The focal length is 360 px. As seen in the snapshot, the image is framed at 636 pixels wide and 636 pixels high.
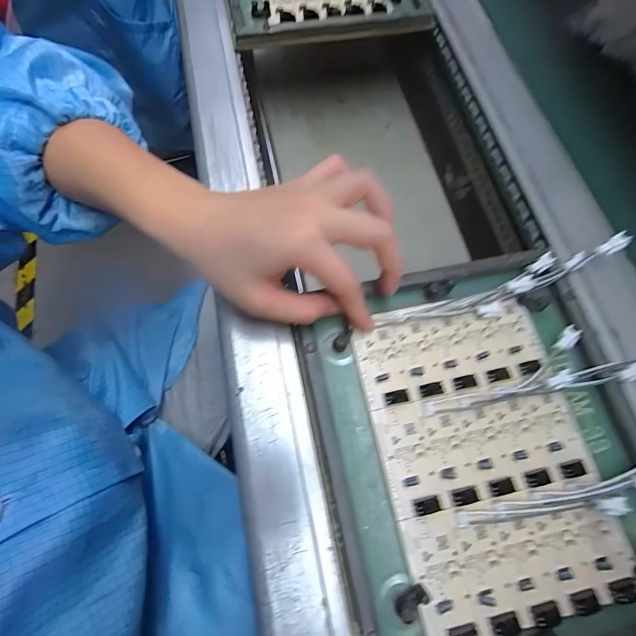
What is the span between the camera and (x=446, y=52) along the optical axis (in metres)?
0.36

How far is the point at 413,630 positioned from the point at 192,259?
0.801ft

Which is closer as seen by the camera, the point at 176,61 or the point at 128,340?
the point at 128,340

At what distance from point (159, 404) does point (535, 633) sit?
0.37m

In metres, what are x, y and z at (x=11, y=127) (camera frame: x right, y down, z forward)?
(-0.181, -0.113, 0.215)

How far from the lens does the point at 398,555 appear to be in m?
0.21

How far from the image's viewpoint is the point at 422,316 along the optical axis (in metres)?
0.26

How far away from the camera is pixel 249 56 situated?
0.47 m

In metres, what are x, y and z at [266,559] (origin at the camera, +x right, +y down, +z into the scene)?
(-0.029, 0.134, 0.204)

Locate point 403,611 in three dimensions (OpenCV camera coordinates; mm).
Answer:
(46, 158, 198)

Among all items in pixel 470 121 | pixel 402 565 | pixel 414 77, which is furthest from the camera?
pixel 414 77

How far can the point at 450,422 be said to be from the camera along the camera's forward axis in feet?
0.78

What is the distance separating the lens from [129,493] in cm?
26.9

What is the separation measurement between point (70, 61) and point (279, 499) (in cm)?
30.5

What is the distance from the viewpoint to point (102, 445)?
0.856 feet

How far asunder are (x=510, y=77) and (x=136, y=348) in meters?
0.50

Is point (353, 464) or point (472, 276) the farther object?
point (472, 276)

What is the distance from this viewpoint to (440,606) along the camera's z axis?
0.20m

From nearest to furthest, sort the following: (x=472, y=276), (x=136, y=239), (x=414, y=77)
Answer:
(x=472, y=276)
(x=414, y=77)
(x=136, y=239)

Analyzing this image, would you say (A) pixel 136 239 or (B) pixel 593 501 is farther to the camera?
(A) pixel 136 239

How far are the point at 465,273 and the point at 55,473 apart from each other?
0.30 m

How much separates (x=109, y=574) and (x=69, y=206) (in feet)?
0.83

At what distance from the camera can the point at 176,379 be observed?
435 millimetres
